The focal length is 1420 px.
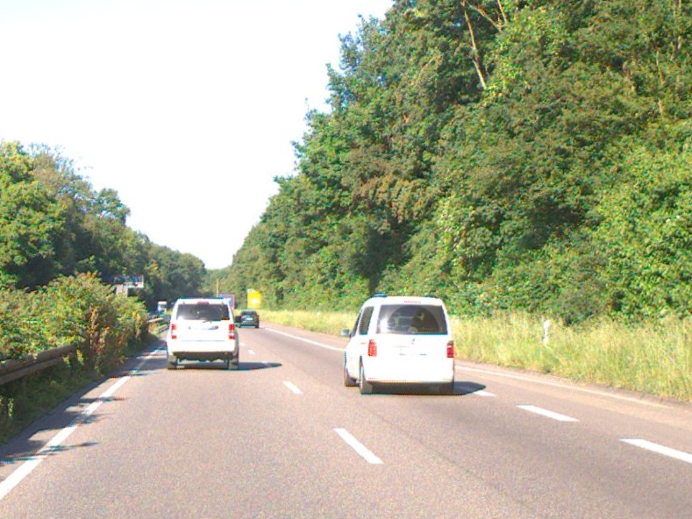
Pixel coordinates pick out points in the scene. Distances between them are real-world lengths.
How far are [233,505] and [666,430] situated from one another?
9.58 m

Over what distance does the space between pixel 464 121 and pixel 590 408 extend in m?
41.0

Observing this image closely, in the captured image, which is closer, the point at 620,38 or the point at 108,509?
the point at 108,509

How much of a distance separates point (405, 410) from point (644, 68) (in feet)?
81.4

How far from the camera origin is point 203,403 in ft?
74.8

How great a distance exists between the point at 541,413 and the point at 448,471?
832cm

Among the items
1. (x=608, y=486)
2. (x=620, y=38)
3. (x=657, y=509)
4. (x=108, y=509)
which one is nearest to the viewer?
(x=108, y=509)

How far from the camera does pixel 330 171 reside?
263 ft

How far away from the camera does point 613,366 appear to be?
98.9 ft

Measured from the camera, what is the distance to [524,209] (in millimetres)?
47275

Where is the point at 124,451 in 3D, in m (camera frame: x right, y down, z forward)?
(-2.40, 1.97, 15.16)

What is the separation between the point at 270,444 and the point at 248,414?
4.30 m

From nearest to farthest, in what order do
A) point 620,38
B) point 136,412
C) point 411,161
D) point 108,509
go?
point 108,509 → point 136,412 → point 620,38 → point 411,161

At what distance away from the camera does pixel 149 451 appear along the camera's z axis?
1512 cm

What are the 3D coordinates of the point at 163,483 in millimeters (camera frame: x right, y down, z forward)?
(-1618, 1895, 12458)

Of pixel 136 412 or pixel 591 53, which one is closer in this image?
pixel 136 412

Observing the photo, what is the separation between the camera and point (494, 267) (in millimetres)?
56445

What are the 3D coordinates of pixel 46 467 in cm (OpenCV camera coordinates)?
(-287, 190, 1335)

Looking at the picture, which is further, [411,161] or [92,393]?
[411,161]

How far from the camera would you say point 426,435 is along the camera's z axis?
17.7m

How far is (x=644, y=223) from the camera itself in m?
35.1

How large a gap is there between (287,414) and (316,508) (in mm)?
9427

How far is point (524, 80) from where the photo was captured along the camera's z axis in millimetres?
50169
